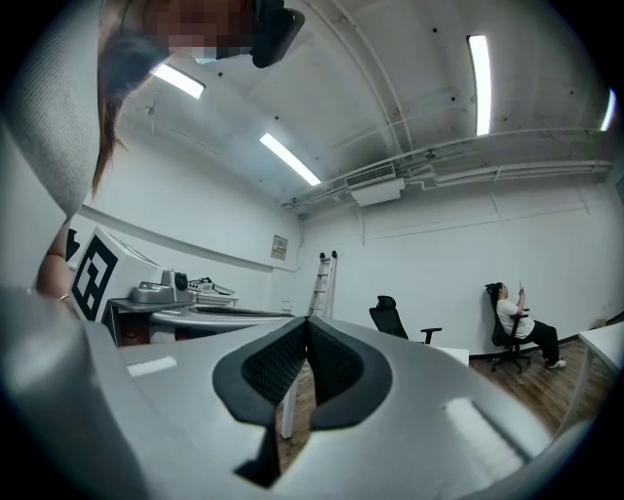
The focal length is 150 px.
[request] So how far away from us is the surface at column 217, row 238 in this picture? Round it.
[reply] Approximately 2.3 m.
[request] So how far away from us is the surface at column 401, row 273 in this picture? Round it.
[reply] Approximately 2.2 m.
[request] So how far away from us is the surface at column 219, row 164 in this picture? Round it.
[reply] Approximately 2.4 m.
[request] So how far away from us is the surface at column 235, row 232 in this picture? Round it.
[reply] Approximately 2.5 m.
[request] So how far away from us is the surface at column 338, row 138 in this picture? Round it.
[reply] Approximately 2.1 m.
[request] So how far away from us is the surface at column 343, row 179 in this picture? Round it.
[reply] Approximately 2.8 m.
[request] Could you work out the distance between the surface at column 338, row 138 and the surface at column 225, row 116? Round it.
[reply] Approximately 1.8 m.
